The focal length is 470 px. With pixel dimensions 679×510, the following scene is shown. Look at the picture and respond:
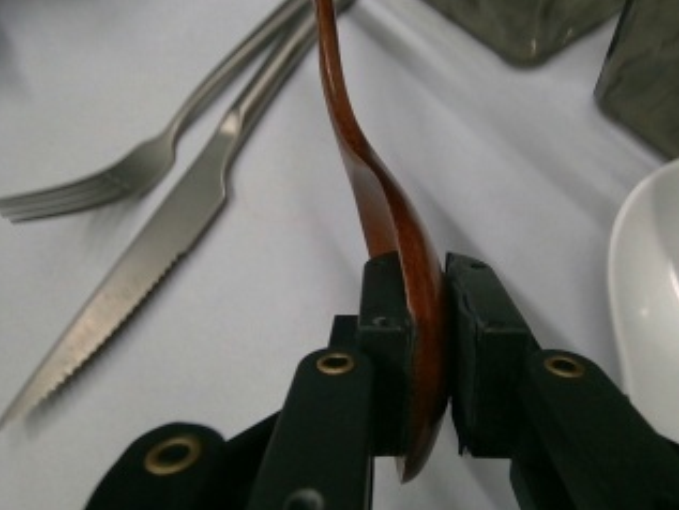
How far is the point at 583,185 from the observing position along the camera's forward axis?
0.466 ft

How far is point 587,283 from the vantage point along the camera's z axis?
127 mm

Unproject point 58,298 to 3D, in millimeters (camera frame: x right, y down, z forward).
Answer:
(-97, 15, 170)

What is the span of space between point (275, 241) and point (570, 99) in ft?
0.378

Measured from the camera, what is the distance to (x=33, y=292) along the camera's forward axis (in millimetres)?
174

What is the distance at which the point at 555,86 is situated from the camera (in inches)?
6.41

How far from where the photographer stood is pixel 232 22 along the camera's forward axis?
0.227 m

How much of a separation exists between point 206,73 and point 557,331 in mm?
179

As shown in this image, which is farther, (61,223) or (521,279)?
(61,223)

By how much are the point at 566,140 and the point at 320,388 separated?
5.17 inches

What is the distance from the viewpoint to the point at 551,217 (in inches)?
5.50

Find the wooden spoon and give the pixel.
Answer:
[378, 200]

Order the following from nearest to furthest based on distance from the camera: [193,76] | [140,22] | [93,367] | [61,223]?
[93,367]
[61,223]
[193,76]
[140,22]

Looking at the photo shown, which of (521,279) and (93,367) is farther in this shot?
(93,367)

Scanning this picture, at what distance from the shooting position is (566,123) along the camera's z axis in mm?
155

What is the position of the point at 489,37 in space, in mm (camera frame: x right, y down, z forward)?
(57, -83, 173)

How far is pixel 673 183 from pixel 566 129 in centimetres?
4.6

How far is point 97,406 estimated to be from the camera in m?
0.146
